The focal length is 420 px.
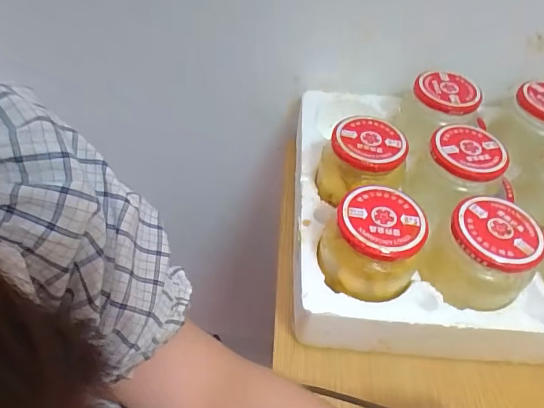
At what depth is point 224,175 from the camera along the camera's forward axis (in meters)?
0.597

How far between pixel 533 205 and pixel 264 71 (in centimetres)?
31.1

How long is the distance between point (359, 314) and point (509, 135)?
29.5 centimetres

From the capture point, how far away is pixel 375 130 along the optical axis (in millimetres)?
403

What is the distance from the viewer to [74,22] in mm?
388

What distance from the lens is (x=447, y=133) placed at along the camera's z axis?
405 mm

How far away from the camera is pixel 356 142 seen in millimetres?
393

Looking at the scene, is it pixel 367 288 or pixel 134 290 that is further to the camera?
pixel 367 288

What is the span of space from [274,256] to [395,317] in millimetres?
346

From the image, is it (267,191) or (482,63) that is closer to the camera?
(482,63)

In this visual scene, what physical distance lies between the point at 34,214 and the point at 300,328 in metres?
0.260

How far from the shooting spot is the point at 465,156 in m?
0.391

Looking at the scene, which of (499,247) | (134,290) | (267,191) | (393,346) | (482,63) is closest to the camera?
(134,290)

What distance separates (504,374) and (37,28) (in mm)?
549

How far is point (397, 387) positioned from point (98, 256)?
30.9 cm

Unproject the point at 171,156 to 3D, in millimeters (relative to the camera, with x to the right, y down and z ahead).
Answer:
(-133, -64, 563)

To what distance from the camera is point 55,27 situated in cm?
40.3

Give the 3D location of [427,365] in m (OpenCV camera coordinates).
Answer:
(0.143, 0.149, 0.392)

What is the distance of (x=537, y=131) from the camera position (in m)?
0.461

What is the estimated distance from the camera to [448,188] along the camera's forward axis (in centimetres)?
39.5

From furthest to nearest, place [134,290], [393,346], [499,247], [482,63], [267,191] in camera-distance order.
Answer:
[267,191], [482,63], [393,346], [499,247], [134,290]

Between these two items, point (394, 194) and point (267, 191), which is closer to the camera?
point (394, 194)

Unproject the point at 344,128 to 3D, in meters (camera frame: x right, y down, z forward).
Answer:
(0.069, -0.071, 0.401)
